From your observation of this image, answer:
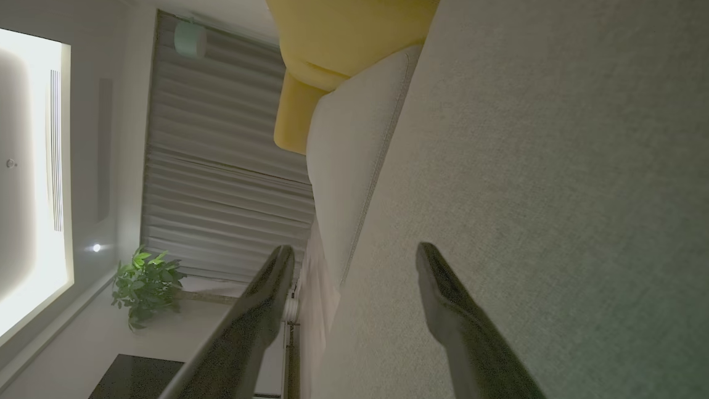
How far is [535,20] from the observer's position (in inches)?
7.43

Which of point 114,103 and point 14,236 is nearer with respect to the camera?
point 14,236

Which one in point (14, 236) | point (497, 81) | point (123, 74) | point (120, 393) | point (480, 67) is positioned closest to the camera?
point (497, 81)

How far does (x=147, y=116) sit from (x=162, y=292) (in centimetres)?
196.2

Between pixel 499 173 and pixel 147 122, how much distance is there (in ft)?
13.617

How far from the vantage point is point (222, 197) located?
3.775 meters

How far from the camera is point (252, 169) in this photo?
3735mm

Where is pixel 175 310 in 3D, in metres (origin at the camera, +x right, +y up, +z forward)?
(-2.008, -1.240, 3.244)

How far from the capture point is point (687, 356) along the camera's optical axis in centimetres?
8.5

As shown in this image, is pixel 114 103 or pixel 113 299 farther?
pixel 114 103

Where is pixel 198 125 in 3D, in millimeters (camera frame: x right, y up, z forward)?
(-1779, 841, 3522)

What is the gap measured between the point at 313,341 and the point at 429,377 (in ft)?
7.836

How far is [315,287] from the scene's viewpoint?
2730 mm

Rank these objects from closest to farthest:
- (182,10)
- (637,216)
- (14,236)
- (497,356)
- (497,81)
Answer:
(497,356) → (637,216) → (497,81) → (14,236) → (182,10)

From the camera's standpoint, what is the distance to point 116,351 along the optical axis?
8.397ft

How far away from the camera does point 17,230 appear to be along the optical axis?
235.8 cm

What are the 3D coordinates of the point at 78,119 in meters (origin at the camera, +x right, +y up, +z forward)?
(-2.540, 0.743, 2.758)

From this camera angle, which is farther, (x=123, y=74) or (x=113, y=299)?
(x=123, y=74)

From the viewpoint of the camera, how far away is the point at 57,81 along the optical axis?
2432mm

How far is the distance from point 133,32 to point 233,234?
7.874 feet

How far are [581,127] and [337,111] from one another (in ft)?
3.412

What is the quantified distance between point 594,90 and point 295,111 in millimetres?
2793

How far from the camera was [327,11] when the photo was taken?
0.655 metres
